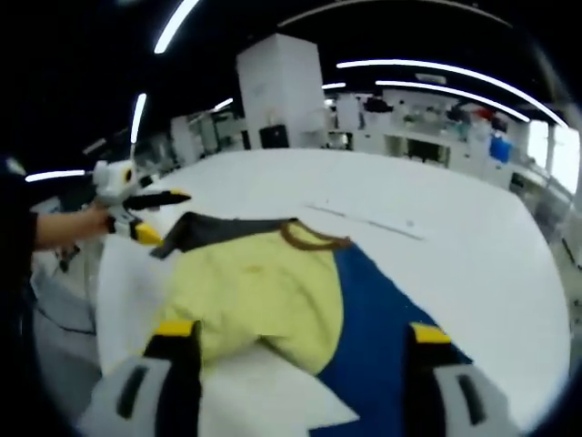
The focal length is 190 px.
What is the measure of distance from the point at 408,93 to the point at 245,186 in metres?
6.648

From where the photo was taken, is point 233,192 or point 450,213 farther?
point 233,192

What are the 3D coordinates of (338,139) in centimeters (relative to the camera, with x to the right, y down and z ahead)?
(73.4, -182.0, 318.9)

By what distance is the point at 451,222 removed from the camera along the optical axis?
32.6 cm

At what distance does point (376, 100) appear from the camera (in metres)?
3.131

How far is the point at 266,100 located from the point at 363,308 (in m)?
3.142

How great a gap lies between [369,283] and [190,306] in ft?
0.745

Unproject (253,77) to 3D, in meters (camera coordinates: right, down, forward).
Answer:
(-0.744, -2.572, 2.219)

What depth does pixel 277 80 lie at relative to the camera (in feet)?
6.865

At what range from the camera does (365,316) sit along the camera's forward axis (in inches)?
7.96

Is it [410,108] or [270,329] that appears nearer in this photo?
[270,329]

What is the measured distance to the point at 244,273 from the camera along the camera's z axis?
286 millimetres

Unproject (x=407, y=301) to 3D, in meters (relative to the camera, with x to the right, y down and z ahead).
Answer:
(0.139, 0.082, 0.207)

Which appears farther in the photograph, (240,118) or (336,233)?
(240,118)

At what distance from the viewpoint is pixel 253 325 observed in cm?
17.0

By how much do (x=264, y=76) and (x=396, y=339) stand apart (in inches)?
130.25

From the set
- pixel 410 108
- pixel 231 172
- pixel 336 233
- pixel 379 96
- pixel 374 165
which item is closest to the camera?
pixel 336 233

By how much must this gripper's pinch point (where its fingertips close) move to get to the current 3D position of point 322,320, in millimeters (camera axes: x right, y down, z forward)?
(15, 40, 77)

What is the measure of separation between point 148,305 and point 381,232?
449mm

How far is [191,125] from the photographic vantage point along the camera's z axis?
14.554 feet

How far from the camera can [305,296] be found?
23.9cm

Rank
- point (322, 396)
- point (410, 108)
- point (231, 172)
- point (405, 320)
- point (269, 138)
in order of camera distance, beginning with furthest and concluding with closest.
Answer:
point (410, 108) → point (269, 138) → point (231, 172) → point (405, 320) → point (322, 396)

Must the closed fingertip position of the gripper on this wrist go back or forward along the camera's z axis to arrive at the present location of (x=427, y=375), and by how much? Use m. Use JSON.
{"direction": "back", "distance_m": 0.082}

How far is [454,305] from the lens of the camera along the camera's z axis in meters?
0.183

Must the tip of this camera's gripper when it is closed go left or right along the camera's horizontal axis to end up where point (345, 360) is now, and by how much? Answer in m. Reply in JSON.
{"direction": "right", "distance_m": 0.035}

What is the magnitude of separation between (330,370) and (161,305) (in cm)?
27.9

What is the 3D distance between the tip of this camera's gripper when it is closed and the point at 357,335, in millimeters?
93
